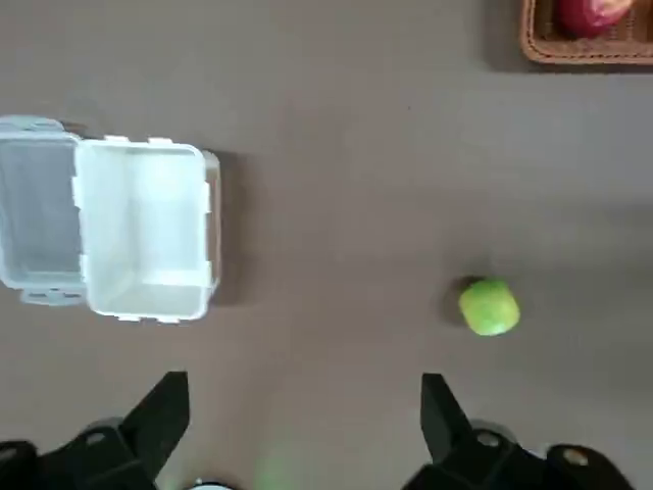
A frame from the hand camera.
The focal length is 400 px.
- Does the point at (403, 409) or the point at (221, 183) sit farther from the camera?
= point at (403, 409)
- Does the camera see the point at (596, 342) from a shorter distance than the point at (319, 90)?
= nope
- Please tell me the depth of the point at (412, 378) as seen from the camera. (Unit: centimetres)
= 64.6
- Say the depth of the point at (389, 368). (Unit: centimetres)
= 64.1
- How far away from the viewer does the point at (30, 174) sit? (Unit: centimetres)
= 55.8
